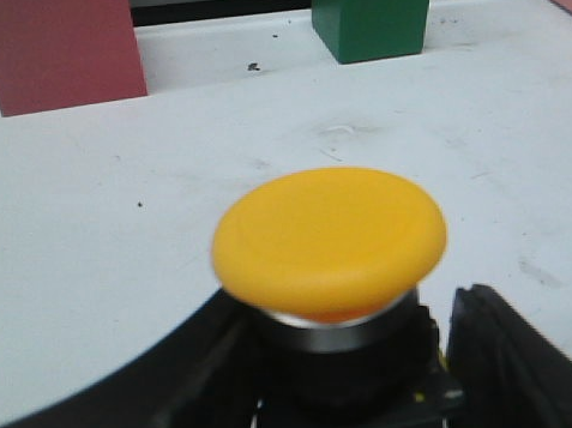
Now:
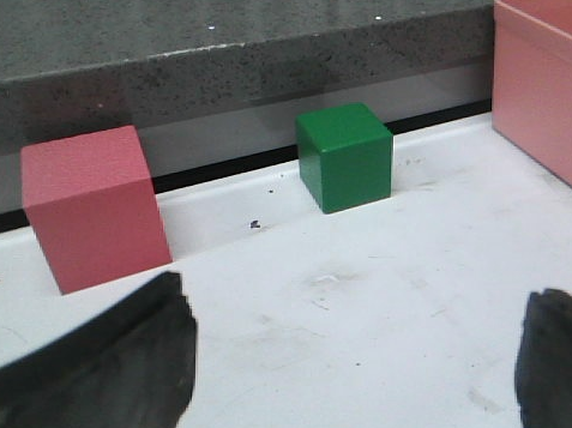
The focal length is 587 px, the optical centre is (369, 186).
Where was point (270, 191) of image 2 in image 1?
[274, 35]
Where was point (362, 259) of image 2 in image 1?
[385, 113]
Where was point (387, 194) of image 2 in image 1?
[418, 51]
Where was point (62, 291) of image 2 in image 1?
[4, 112]
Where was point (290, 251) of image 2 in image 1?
[296, 97]
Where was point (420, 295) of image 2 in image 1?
[456, 155]
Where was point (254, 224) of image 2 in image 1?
[253, 67]
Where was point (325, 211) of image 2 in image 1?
[341, 61]
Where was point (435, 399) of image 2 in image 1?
[477, 267]
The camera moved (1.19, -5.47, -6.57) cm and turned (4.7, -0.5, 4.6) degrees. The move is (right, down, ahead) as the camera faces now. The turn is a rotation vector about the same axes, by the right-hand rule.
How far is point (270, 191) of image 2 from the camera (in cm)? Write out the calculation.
Match in image 1: (274, 35)
Lens distortion: small
With the camera's turn undone = (274, 35) rotated by (-4.7, 0.5, -4.6) degrees = (271, 93)
Disparity in y = 93 - 191 = -98 px
Pixels from centre = 93 - 186 = -93 px
Depth = (focal length · move down - pixels from centre · move ahead) / disparity = (587 · (-5.47) - (-93) · (-6.57)) / (-98) = (-3210.89 - 611.01) / (-98) = -3821.9 / (-98) = 39.0 cm
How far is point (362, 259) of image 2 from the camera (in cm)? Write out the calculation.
Match in image 1: (385, 113)
Lens distortion: small
With the camera's turn undone = (385, 113) rotated by (-4.7, 0.5, -4.6) degrees = (386, 160)
Disparity in y = 160 - 259 = -99 px
Pixels from centre = 160 - 186 = -26 px
Depth = (focal length · move down - pixels from centre · move ahead) / disparity = (587 · (-5.47) - (-26) · (-6.57)) / (-99) = (-3210.89 - 170.82) / (-99) = -3381.71 / (-99) = 34.2 cm
